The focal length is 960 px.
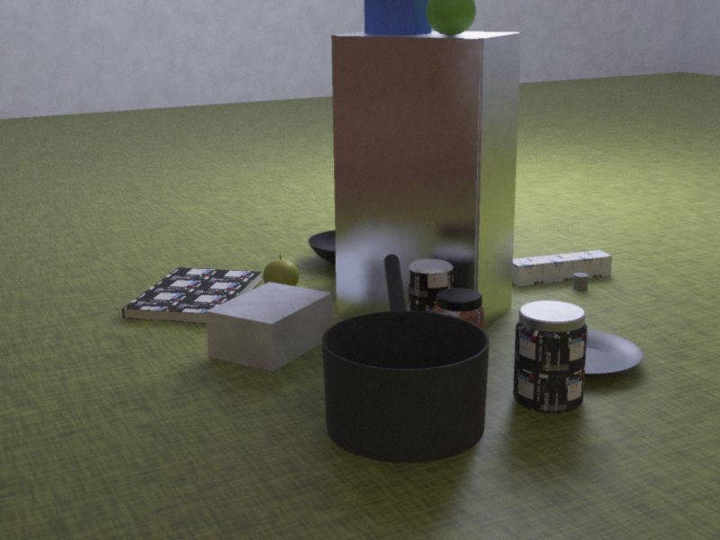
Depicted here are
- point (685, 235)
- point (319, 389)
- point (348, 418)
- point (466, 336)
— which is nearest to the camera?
point (348, 418)

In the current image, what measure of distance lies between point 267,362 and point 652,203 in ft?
4.347

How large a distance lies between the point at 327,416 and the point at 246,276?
0.622 metres

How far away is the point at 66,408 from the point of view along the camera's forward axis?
1.248m

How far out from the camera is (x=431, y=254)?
1471 millimetres

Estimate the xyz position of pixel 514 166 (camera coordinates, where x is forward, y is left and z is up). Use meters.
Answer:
(1.528, -0.245, 0.163)

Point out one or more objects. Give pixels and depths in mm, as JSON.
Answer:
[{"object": "cap", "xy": [580, 282], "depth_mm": 1684}, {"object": "book", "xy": [190, 294], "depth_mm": 1639}]

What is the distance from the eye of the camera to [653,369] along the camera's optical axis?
134.9 cm

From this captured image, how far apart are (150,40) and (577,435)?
135.64 inches

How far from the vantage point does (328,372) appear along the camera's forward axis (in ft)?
3.689

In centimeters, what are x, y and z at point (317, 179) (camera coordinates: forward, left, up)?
(267.6, 11.9, 25.1)

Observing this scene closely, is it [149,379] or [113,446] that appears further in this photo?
[149,379]

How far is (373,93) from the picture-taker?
4.749 feet

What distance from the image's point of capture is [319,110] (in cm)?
412.5

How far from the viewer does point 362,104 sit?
57.53 inches

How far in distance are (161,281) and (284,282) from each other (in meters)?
0.228

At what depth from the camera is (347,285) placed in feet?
5.113

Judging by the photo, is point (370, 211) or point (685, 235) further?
point (685, 235)
